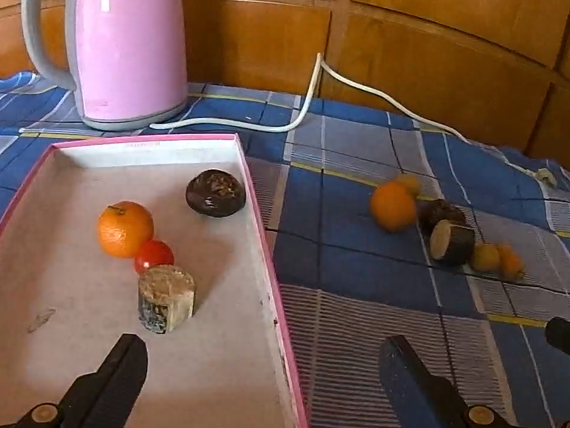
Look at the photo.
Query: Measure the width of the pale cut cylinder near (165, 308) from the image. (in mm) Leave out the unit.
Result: 31
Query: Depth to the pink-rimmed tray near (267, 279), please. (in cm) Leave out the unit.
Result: 20.7
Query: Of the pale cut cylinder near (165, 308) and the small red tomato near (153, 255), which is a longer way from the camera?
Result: small red tomato
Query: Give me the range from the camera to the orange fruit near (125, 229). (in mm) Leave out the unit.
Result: 224
